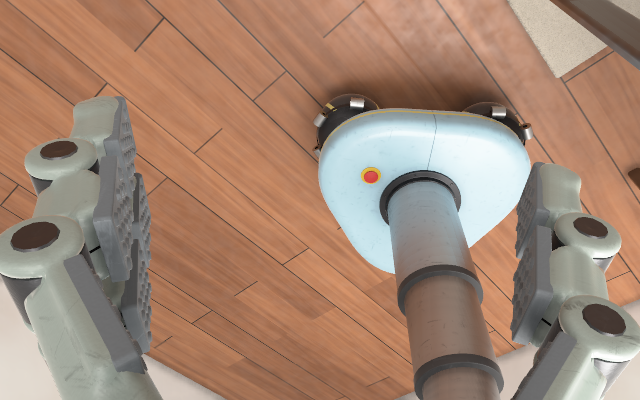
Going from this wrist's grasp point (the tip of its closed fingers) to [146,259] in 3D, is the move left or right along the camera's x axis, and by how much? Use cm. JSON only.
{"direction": "left", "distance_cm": 5.5}

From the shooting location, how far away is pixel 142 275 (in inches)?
4.60

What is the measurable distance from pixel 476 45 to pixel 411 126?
0.325 meters

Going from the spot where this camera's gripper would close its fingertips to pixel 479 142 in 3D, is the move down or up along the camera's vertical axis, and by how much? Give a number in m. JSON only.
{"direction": "up", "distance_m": 0.120}

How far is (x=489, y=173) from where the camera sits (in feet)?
3.572

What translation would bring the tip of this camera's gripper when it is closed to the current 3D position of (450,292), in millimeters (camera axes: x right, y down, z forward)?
(229, 173, 688)

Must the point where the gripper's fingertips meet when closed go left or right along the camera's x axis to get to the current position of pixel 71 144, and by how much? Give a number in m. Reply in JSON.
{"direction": "left", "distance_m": 0.061}

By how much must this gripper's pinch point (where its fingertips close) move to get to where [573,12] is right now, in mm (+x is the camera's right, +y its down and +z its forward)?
(344, -249, 496)

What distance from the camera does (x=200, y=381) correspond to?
215.3 centimetres

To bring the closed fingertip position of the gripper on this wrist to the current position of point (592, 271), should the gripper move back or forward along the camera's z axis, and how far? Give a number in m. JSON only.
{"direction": "back", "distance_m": 0.039}

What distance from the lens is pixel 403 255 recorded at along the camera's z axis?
94.6 centimetres

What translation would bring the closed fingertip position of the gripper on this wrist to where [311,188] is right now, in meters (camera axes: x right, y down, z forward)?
(-0.030, -0.028, 1.311)

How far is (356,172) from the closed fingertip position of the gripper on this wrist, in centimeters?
96.1

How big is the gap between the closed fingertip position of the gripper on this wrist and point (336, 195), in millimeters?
1000

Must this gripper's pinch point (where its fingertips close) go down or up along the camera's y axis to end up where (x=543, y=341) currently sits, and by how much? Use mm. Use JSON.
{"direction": "down", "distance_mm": 39}

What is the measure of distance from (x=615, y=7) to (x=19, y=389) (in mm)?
1946

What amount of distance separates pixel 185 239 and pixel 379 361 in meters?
0.989

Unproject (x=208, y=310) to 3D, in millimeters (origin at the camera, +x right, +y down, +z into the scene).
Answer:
(-438, 434, 1839)

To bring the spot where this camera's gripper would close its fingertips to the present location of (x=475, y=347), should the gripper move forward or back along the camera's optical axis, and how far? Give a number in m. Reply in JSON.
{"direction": "forward", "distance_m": 0.601}

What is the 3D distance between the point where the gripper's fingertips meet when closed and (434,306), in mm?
726
